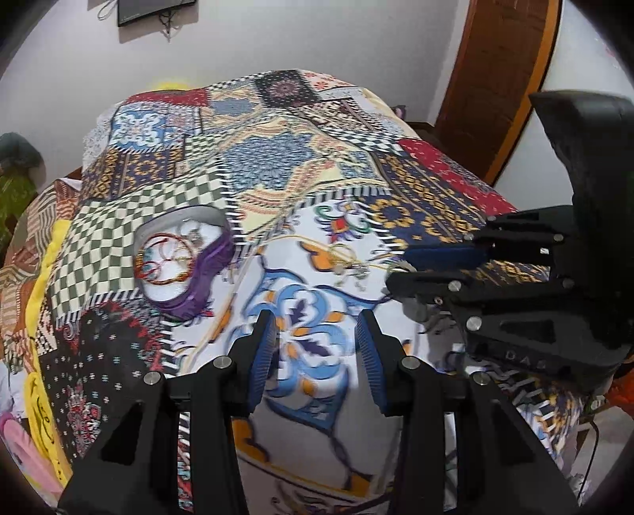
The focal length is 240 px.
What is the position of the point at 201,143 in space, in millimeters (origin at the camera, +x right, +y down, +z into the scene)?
(-221, -214, 391)

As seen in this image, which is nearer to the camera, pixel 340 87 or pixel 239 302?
pixel 239 302

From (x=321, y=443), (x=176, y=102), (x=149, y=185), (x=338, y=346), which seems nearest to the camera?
(x=321, y=443)

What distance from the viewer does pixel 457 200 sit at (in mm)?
254

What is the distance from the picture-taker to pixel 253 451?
8.8 centimetres

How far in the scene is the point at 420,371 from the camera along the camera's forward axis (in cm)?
7.1

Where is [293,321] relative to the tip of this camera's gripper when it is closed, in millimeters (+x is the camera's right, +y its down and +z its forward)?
(-14, 4, 10)

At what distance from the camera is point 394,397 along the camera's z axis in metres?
0.065

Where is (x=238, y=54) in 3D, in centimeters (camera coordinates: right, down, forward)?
(-41.9, -106.2, 90.8)

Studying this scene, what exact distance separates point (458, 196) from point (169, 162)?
44.4 centimetres

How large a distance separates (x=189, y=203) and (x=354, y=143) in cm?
22.6

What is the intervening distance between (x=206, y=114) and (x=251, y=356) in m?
0.595

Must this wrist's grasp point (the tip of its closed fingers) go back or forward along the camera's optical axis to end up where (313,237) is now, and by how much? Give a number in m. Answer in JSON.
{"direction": "forward", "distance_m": 0.051}

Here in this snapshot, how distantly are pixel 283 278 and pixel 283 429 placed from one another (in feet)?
0.311

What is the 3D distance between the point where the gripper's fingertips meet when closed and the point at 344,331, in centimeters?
2.0

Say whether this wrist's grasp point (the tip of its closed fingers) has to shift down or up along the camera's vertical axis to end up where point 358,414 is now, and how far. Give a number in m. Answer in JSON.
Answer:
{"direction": "down", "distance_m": 0.045}

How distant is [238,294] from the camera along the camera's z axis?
17.8 cm

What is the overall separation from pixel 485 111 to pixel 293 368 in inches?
80.42

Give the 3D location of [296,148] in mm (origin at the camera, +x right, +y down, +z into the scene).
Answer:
(-26, -137, 291)

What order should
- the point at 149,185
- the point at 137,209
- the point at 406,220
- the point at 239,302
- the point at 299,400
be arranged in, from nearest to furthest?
the point at 299,400, the point at 239,302, the point at 406,220, the point at 137,209, the point at 149,185

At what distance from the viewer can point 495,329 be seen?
0.078 meters

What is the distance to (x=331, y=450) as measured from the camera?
0.284ft

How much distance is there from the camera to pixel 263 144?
0.311 metres

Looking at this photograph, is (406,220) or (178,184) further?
(178,184)

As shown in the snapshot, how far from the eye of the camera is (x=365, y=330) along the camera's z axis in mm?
103

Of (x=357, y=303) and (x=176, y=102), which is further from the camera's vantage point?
(x=176, y=102)

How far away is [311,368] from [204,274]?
11.5cm
